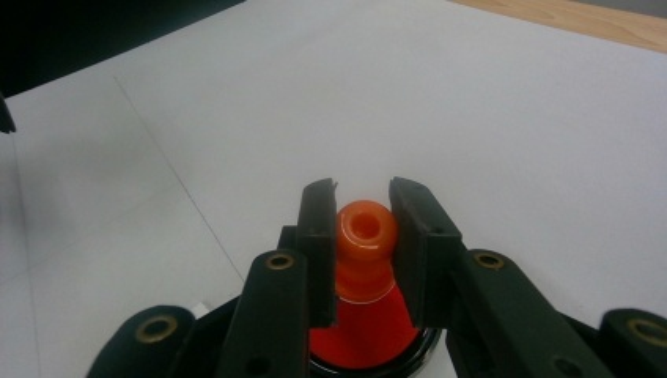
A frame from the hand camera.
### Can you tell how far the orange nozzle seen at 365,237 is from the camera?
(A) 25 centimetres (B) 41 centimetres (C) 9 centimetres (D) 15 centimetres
(C)

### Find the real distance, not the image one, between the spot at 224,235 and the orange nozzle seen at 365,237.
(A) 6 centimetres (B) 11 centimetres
(B)

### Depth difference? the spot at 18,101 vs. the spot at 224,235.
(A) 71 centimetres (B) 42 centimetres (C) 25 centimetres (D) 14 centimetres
(D)

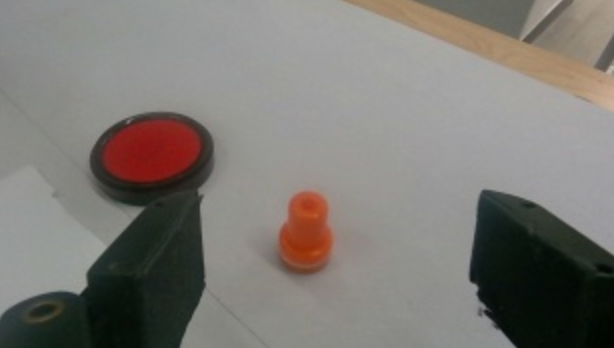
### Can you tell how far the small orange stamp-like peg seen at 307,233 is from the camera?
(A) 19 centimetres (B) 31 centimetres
(A)

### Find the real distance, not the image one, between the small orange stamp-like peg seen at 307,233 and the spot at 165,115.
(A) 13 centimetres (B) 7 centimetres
(A)

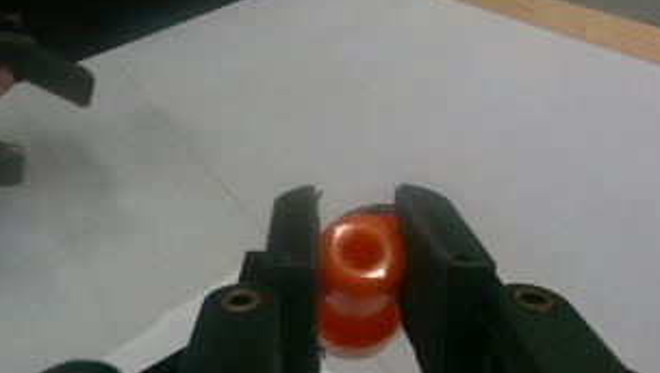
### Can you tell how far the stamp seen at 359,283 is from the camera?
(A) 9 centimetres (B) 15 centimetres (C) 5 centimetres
(A)

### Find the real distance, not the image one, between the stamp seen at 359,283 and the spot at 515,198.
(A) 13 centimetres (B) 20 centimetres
(B)

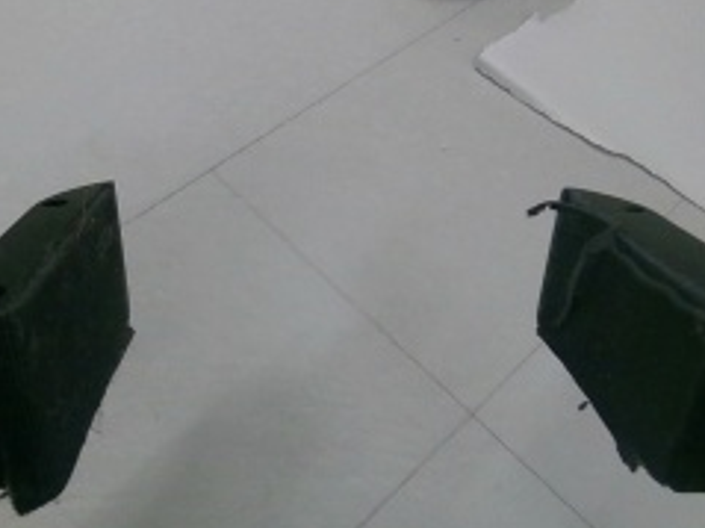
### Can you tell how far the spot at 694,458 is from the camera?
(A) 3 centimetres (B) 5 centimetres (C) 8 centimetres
(C)

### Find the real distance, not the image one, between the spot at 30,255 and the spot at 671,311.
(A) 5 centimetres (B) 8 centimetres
(B)

